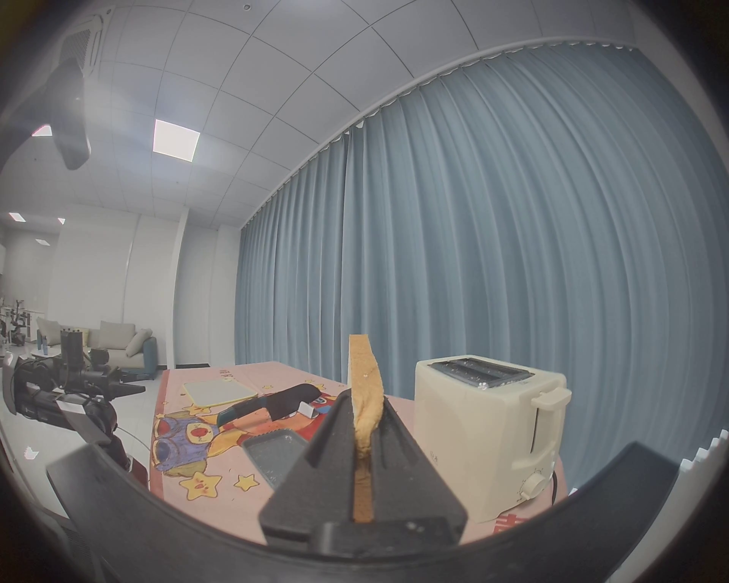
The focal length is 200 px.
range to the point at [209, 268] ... 332 cm
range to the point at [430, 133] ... 108 cm
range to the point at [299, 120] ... 154 cm
